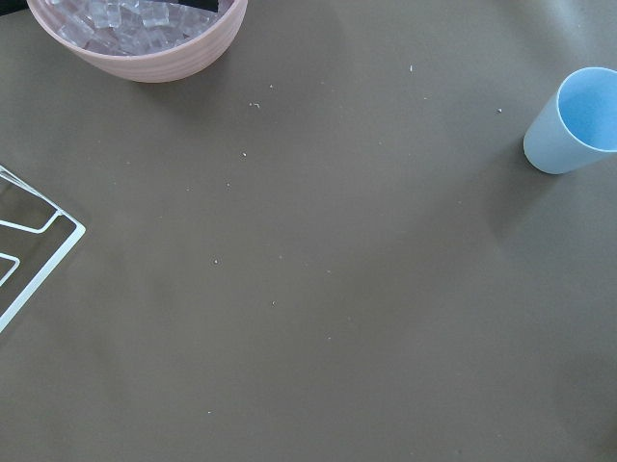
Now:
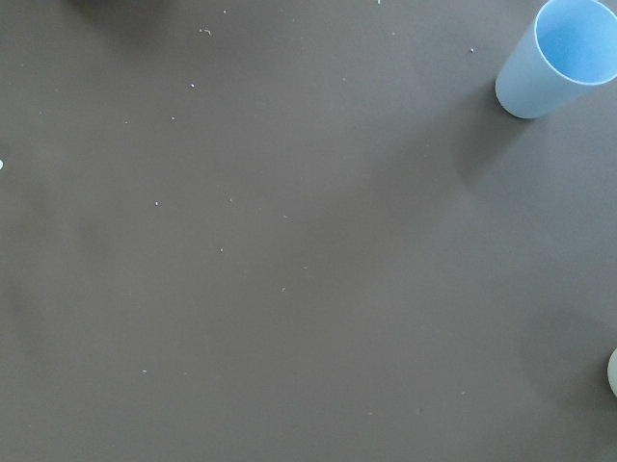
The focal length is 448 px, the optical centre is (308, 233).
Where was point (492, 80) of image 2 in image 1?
[520, 138]
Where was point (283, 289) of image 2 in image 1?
[329, 338]
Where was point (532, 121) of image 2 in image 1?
[561, 176]
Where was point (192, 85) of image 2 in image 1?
[244, 154]
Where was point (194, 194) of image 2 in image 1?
[248, 253]
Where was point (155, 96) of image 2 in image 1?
[213, 165]
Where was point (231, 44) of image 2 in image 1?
[278, 116]
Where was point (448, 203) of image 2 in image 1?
[481, 256]
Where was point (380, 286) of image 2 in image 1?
[418, 335]
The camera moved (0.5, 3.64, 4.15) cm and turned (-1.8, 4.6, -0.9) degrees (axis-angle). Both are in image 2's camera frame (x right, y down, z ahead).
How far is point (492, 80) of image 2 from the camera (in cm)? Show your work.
Same point in image 1: (520, 138)
Lens distortion: small
Corrected for the turn = (520, 138) rotated by (1.8, -4.6, 0.9) degrees = (480, 130)
Disparity in y = 130 − 80 = 50 px
Pixels from centre = 130 − 233 = -103 px
Depth = (focal length × move down − pixels from centre × move ahead) / disparity = (448 × 3.64 − (-103) × 4.15) / 50 = (1630.72 − (-427.45)) / 50 = 2058.17 / 50 = 41.2 cm
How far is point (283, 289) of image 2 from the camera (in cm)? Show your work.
Same point in image 1: (329, 338)
Lens distortion: small
Corrected for the turn = (329, 338) rotated by (1.8, -4.6, 0.9) degrees = (291, 323)
Disparity in y = 323 − 289 = 34 px
Pixels from centre = 323 − 233 = 90 px
Depth = (focal length × move down − pixels from centre × move ahead) / disparity = (448 × 3.64 − 90 × 4.15) / 34 = (1630.72 − 373.5) / 34 = 1257.22 / 34 = 37.0 cm
